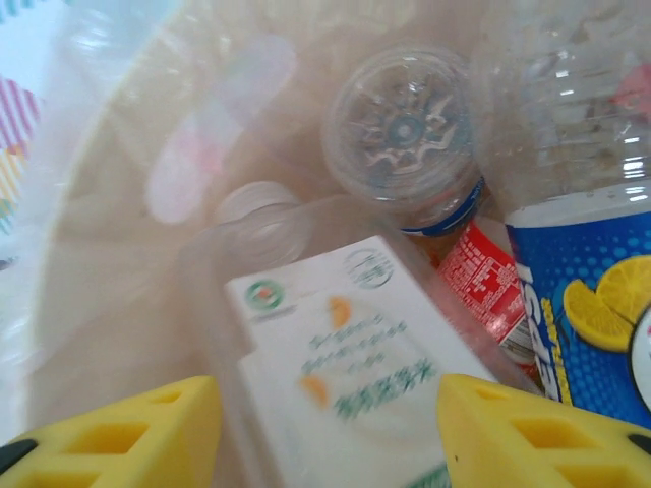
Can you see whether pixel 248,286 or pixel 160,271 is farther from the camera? pixel 160,271
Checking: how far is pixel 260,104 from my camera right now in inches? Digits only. 6.2
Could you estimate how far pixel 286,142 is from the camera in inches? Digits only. 6.8
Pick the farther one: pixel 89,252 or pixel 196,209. pixel 196,209
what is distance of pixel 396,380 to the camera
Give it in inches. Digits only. 4.4
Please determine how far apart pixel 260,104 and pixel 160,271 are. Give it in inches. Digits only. 3.0
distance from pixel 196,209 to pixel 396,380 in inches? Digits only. 3.9
